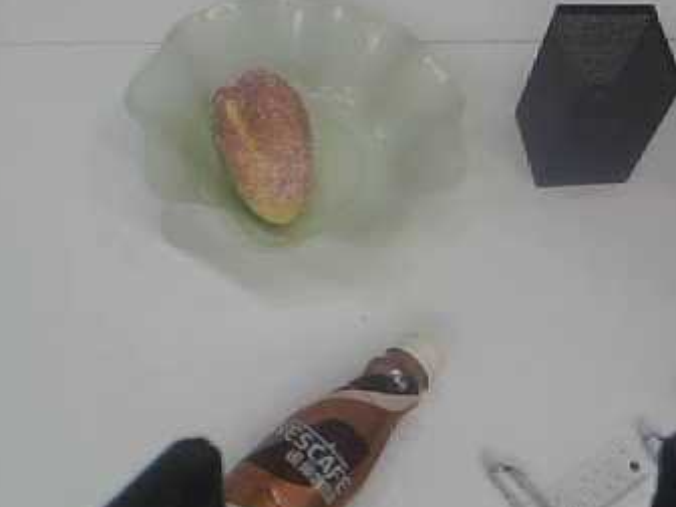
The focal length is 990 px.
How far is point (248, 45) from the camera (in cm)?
68.7
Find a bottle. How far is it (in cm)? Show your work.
Position in the image: (294, 481)
Edges: (288, 418), (360, 482)
Size in the image = √((360 − 288)² + (482 − 418)²) = 96 px
Real size ≈ 5.1 cm
Distance from the camera = focal length × real size / size in the image = 990 × 5.1 / 96 = 52.6 cm
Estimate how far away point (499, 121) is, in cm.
73.4
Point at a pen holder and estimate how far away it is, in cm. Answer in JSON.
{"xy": [590, 87], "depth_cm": 62.4}
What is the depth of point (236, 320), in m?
0.610
